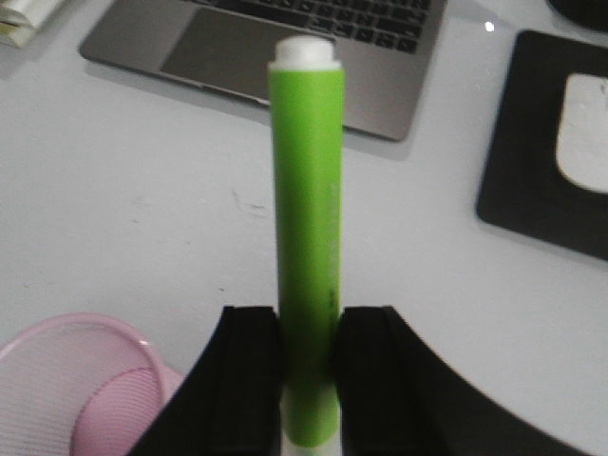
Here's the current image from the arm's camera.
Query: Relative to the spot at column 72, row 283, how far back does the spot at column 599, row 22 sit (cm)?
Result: Roughly 10.0 cm farther from the camera.
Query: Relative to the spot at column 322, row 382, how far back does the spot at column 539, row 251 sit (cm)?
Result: Roughly 22.2 cm farther from the camera.
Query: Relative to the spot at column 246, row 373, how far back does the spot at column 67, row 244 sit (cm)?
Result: Roughly 25.8 cm farther from the camera.
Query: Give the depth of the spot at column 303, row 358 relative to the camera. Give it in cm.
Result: 10.7 cm, roughly.
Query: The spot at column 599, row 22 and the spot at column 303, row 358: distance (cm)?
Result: Just about 47.2 cm.
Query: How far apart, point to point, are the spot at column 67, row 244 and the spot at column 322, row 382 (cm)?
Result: Somewhere around 29.3 cm.
